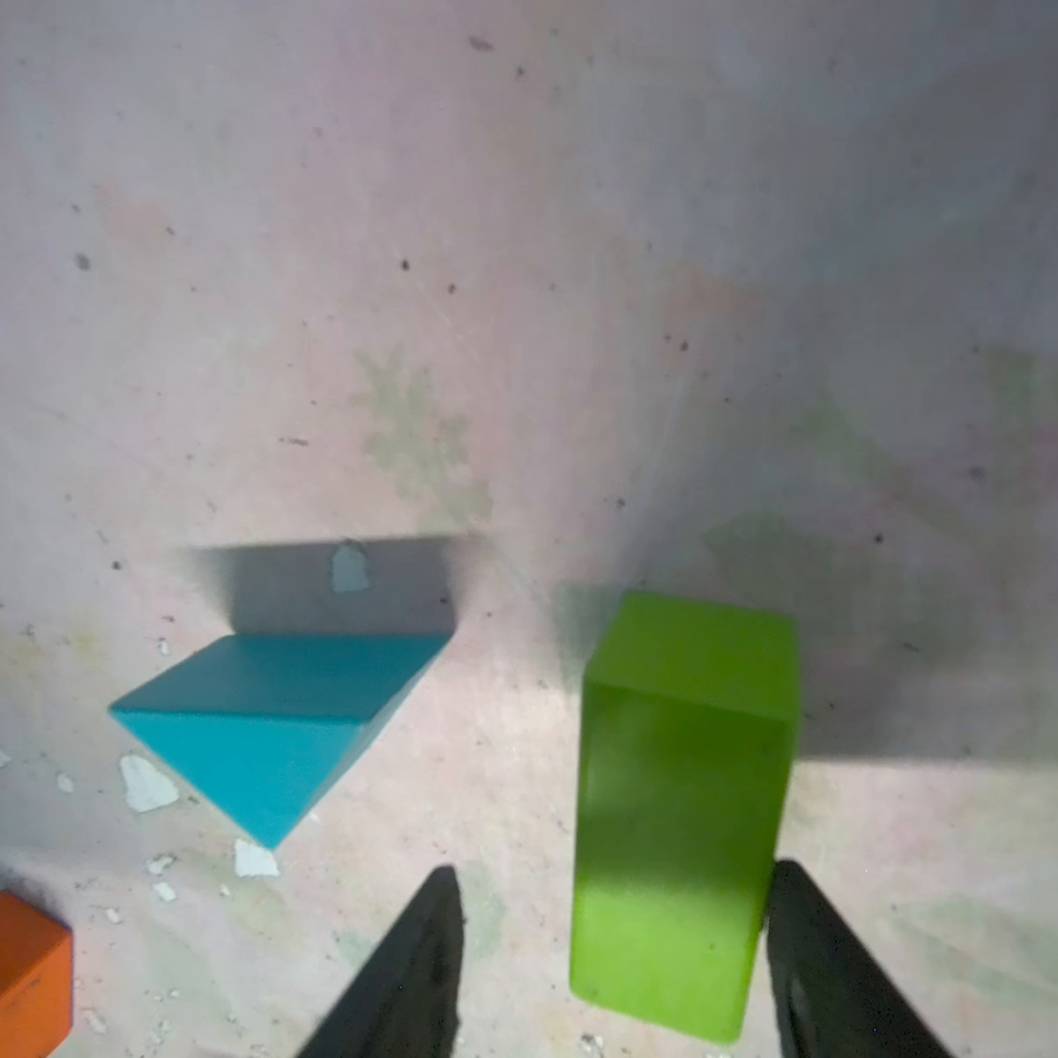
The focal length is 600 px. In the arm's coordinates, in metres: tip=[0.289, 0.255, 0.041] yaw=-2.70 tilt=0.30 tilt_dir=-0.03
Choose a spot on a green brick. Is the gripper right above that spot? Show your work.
Green brick: at (685, 807)
Going straight down, the gripper lands at: (599, 879)
Offset right in the picture ~ 0.013 m
Offset up in the picture ~ 0.020 m
Picture right, in the arm's axes = (cos(yaw), sin(yaw)) = (cos(-2.70), sin(-2.70)) = (-0.904, -0.427)
Picture up, in the arm's axes = (-sin(yaw), cos(yaw)) = (0.427, -0.904)
Move = offset right * picture right + offset up * picture up = 0.013 * (-0.904, -0.427) + 0.020 * (0.427, -0.904) = (-0.003, -0.024) m
Goal = tip + move = (0.289, 0.255) + (-0.003, -0.024) = (0.286, 0.231) m
Distance to move = sqrt((-0.003)**2 + (-0.024)**2) = 0.024 m
Lined up (within 0.02 m)? 0.024 >= 0.02, so no
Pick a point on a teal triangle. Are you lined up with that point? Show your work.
Teal triangle: at (279, 725)
Going straight down, the gripper lands at: (599, 879)
Offset right in the picture ~ -0.055 m
Offset up in the picture ~ 0.018 m
Picture right, in the arm's axes = (cos(yaw), sin(yaw)) = (cos(-2.70), sin(-2.70)) = (-0.904, -0.427)
Picture up, in the arm's axes = (-sin(yaw), cos(yaw)) = (0.427, -0.904)
Move = offset right * picture right + offset up * picture up = -0.055 * (-0.904, -0.427) + 0.018 * (0.427, -0.904) = (0.057, 0.007) m
Goal = tip + move = (0.289, 0.255) + (0.057, 0.007) = (0.346, 0.262) m
Distance to move = sqrt(0.057**2 + 0.007**2) = 0.057 m
Lined up (within 0.02 m)? 0.057 >= 0.02, so no
